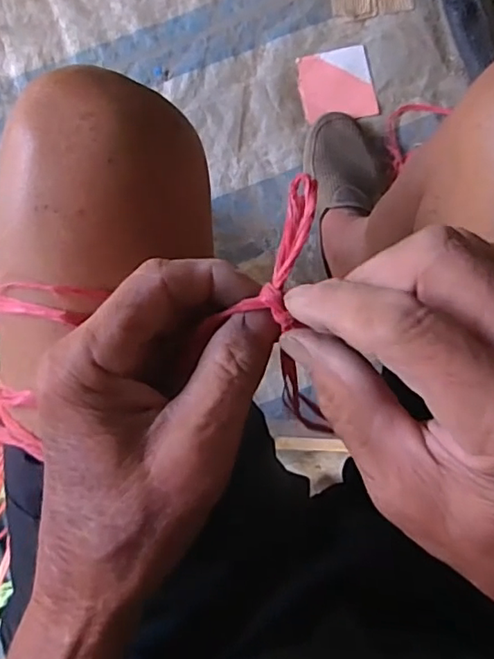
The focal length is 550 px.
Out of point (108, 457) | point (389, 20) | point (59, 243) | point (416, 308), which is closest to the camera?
point (416, 308)

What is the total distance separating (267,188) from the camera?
76.8cm

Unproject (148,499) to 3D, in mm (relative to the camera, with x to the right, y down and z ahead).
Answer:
(-33, 53, 190)

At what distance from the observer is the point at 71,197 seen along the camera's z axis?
0.780ft

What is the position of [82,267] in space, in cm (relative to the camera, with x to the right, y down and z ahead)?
(-7.6, -3.0, 24.6)

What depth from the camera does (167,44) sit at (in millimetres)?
767

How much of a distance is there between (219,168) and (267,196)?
0.268ft

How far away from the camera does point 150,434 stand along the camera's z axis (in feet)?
0.649

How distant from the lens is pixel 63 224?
0.240m

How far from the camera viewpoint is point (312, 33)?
0.770 m

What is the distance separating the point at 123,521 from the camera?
0.190 m

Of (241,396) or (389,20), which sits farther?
(389,20)

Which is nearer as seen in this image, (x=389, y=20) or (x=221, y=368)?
(x=221, y=368)

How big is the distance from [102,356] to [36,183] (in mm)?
97

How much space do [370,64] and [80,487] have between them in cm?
76.3

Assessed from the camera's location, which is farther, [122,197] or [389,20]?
[389,20]

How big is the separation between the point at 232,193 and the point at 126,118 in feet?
1.756

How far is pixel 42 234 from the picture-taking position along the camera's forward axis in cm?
24.1

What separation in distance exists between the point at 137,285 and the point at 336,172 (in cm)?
55.8

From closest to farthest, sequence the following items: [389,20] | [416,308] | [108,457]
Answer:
[416,308]
[108,457]
[389,20]

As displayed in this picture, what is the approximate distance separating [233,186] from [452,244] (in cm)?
62.9

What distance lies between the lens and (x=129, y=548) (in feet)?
0.626

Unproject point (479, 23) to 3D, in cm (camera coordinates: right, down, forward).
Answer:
(33.9, -44.9, 74.9)
